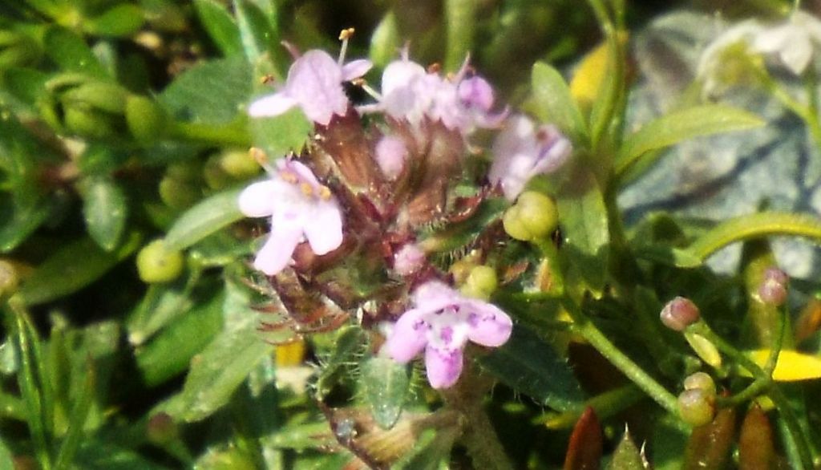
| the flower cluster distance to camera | 78 millimetres |
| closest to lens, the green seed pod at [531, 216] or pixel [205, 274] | the green seed pod at [531, 216] |
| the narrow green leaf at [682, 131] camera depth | 85 millimetres |
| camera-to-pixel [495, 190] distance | 79 millimetres |
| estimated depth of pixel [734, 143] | 105 millimetres |
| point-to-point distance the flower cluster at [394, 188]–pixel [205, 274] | 22 millimetres |
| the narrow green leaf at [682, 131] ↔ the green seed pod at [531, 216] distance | 15 millimetres |
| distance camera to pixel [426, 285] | 75 millimetres |
